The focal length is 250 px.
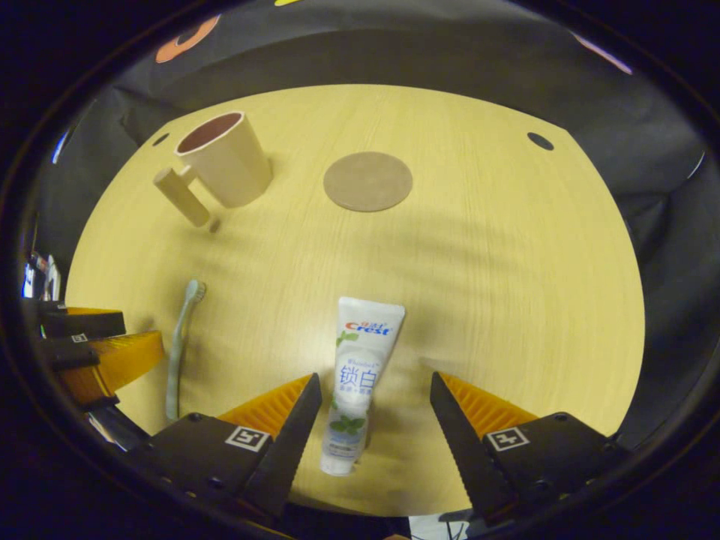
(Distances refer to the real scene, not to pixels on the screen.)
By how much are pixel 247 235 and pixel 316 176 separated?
92mm

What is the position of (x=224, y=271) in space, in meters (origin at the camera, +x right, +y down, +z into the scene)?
(-0.121, 0.001, 0.189)

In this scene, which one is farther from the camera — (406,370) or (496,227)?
(496,227)

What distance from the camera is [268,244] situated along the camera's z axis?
0.640ft

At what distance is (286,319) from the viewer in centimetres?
17.1

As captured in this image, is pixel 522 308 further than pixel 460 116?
No

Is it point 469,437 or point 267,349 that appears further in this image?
point 267,349

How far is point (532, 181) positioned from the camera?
0.690 feet

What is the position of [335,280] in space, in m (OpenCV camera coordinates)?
(-0.018, 0.009, 0.180)

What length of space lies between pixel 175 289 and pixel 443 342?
0.251 m

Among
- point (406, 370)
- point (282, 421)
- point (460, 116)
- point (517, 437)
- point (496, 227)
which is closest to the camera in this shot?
point (517, 437)

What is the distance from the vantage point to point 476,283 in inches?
6.74

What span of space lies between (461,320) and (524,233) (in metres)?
0.117

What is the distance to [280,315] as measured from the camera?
17.2 centimetres

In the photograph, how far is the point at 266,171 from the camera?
0.208 metres

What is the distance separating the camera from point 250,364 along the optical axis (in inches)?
6.28

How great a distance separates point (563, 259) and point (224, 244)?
329mm

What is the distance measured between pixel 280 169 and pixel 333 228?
0.110m

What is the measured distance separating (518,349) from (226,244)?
27.4cm

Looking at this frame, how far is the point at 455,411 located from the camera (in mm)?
90

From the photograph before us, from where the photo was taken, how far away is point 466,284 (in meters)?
0.171

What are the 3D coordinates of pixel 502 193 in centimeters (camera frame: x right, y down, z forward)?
(14.3, -9.0, 20.2)

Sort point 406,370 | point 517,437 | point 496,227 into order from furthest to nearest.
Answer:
1. point 496,227
2. point 406,370
3. point 517,437
